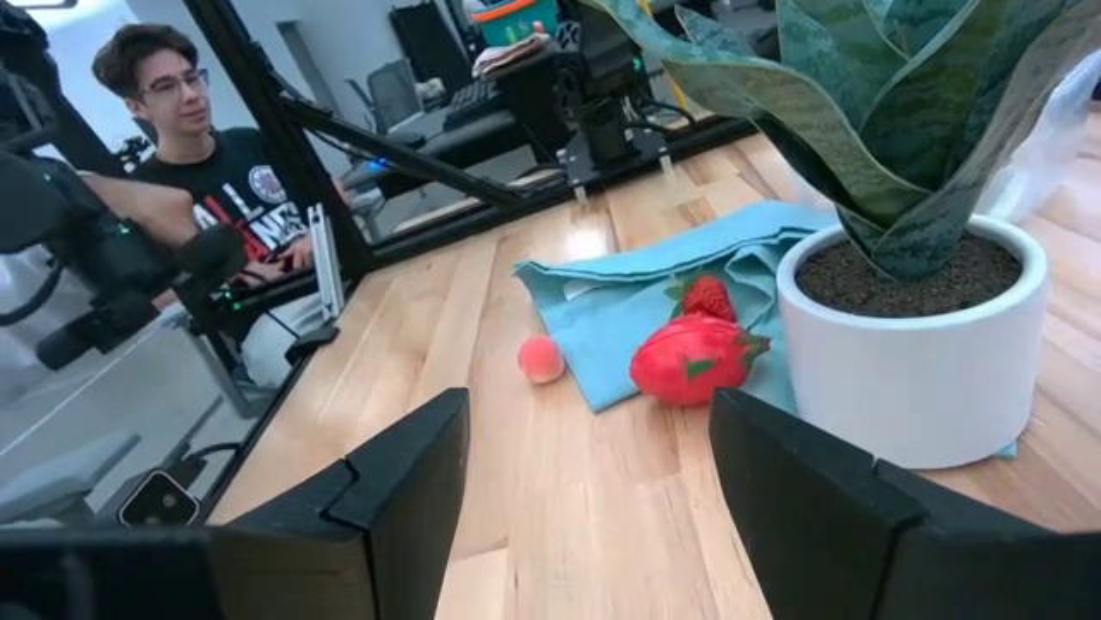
Q: Width of the larger red fruit at x=697, y=355 please. (in millimeters) Return JSON.
A: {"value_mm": 55}
Q: Say which is more distant from the camera: the white pot or the strawberry at x=701, y=298. Return JSON.
A: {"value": "strawberry"}
Q: How far do you reckon the larger red fruit at x=697, y=355 is from the strawberry at x=701, y=298 in millimeters? Return JSON.
A: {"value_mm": 92}
